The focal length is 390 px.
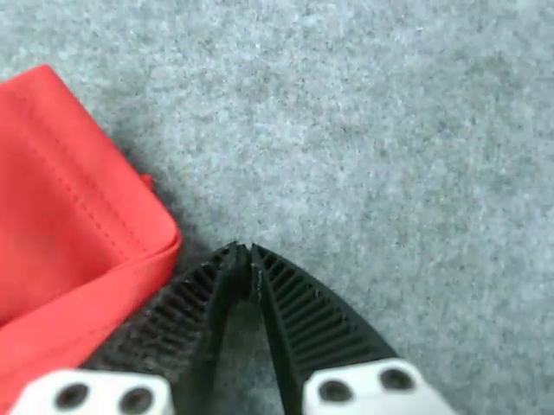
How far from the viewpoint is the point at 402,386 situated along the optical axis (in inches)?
3.09

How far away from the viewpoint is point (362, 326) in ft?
0.302

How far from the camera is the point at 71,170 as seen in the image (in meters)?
0.125

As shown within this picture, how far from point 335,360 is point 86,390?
5.0cm

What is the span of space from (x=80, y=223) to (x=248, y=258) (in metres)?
0.054

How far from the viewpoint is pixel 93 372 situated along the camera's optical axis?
7.7cm

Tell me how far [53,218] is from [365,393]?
104 millimetres

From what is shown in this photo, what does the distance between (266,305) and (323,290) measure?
0.68 inches

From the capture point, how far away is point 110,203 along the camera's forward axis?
125 mm

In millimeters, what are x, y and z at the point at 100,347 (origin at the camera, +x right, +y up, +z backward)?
(-37, -31, -86)

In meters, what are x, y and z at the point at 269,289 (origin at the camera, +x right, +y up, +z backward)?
(-0.001, -0.024, -0.107)

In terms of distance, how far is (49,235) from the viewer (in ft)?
0.405

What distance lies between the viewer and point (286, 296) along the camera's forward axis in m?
0.103

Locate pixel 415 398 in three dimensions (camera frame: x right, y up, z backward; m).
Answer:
(0.027, -0.037, -0.074)

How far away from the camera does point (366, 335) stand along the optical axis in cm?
9.0

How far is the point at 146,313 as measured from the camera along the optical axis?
0.310 ft
